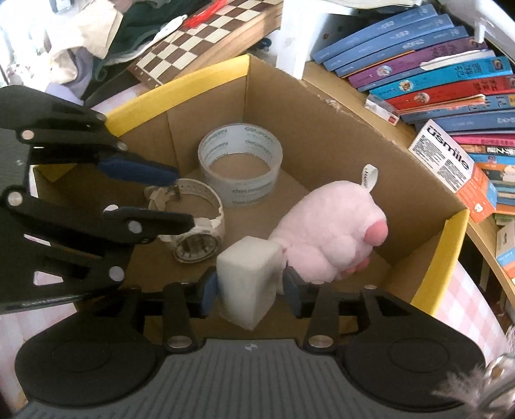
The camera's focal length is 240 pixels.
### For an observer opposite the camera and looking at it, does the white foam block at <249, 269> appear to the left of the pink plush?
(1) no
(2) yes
1

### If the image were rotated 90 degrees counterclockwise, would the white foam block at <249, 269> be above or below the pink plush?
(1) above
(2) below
2

